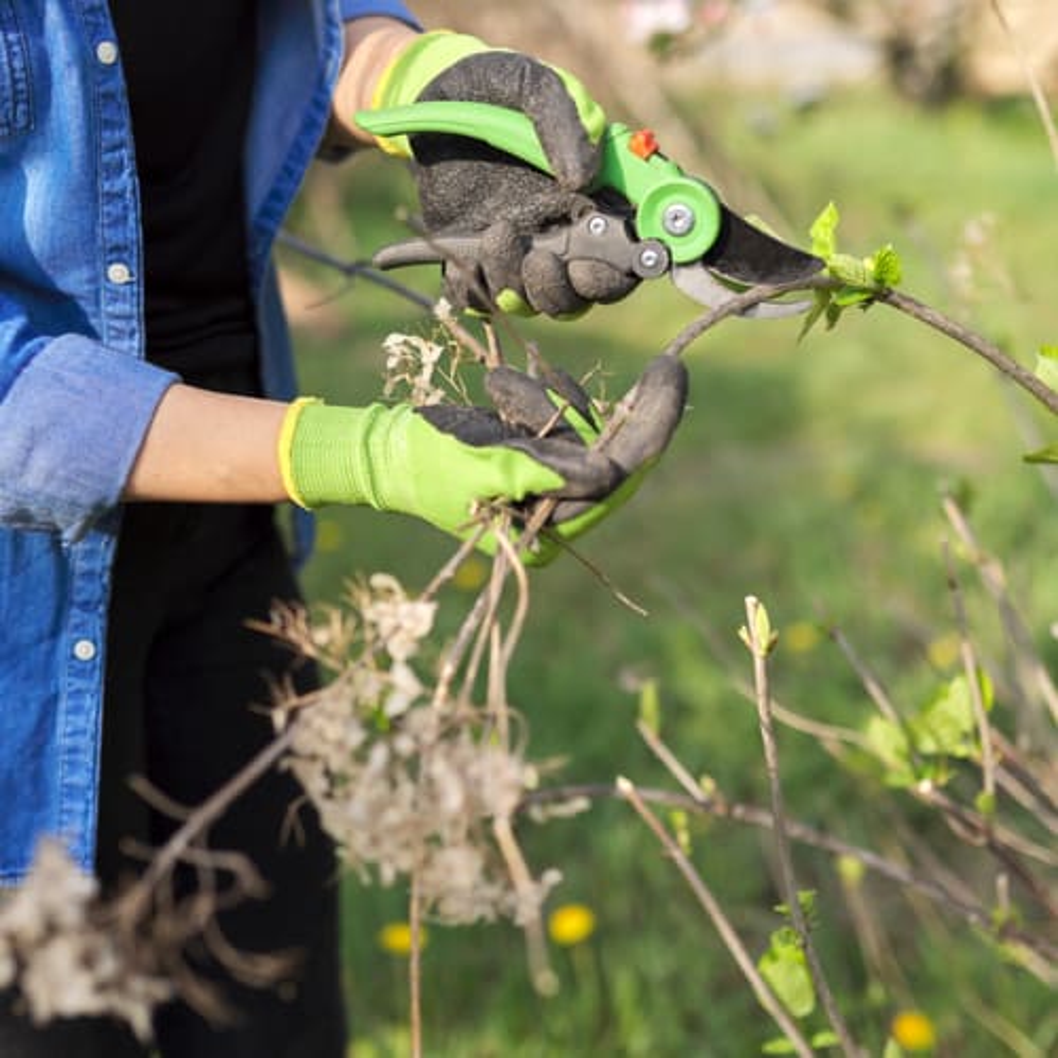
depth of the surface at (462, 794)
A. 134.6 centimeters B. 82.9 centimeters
B
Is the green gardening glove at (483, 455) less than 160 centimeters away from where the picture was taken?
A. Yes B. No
A
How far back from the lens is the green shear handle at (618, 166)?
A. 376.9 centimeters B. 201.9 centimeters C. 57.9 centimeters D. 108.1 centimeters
D
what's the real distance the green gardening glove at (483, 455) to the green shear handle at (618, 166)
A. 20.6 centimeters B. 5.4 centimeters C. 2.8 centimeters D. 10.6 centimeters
A
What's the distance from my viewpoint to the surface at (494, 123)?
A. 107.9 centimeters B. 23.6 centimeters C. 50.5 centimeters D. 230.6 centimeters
A
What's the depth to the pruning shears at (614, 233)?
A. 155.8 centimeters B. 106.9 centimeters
B
